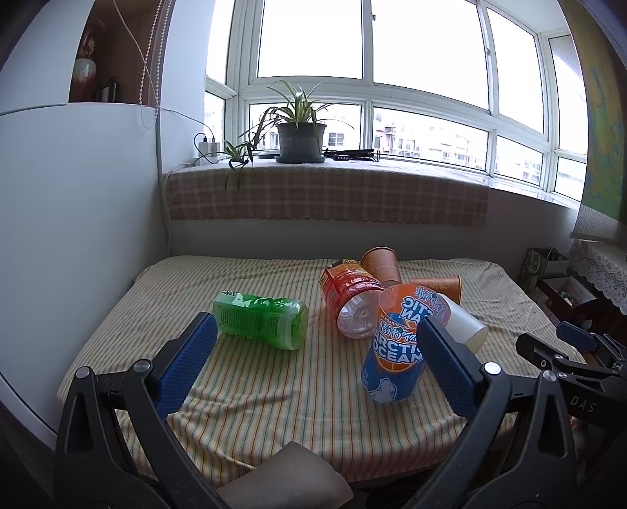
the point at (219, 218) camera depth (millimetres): 598
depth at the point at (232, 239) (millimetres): 617
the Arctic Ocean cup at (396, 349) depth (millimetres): 179
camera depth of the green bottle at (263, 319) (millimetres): 275
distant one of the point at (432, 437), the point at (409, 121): point at (409, 121)
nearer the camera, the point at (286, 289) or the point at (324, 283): point at (324, 283)
